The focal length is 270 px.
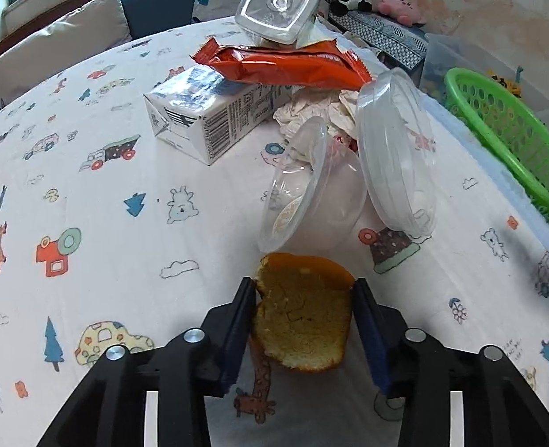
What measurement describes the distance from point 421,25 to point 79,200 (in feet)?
4.321

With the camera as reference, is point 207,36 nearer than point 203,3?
Yes

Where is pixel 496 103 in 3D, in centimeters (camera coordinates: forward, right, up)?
(30.8, 36.4, 20.1)

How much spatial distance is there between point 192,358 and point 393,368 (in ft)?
0.191

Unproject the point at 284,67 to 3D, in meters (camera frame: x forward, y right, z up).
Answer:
(0.129, 0.004, 0.083)

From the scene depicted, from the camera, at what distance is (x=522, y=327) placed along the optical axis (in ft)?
0.372

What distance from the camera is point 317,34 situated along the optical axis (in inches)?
13.38

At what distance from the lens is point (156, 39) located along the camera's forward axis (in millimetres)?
345

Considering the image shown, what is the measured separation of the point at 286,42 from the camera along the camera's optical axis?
0.147 meters

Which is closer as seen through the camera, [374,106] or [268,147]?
[374,106]

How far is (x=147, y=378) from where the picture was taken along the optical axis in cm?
6.7

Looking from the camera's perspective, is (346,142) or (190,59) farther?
(190,59)

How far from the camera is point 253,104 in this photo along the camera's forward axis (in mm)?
183

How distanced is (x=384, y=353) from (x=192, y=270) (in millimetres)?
104

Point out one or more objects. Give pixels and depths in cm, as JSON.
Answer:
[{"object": "orange peel", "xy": [302, 313], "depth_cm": 10.9}]

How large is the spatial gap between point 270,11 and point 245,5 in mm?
17

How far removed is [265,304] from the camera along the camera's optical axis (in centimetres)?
11.2

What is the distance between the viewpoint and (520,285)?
0.130 m
